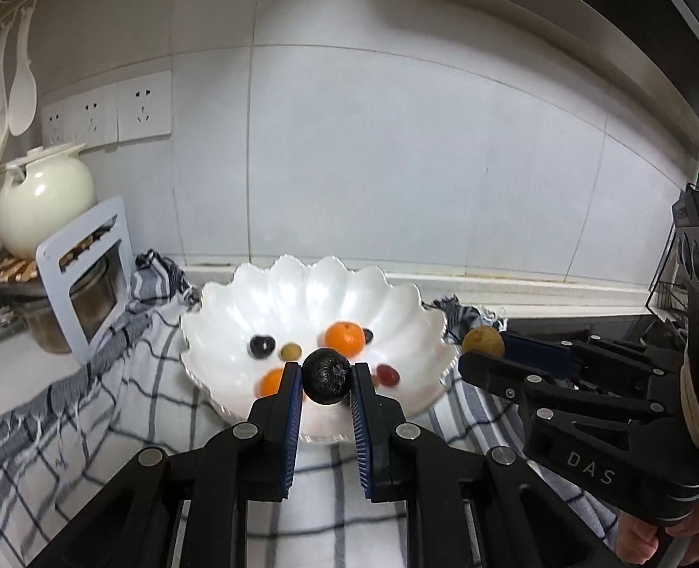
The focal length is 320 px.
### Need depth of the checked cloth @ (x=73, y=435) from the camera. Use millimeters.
198 mm.

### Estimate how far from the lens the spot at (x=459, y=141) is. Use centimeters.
38.9 cm.

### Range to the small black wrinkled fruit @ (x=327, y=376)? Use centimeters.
11.7 cm.

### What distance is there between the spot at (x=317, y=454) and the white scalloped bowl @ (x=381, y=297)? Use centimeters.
22.6 cm.

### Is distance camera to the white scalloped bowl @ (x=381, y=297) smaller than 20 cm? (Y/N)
N.

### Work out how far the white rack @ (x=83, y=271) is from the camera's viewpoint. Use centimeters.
26.3 cm.

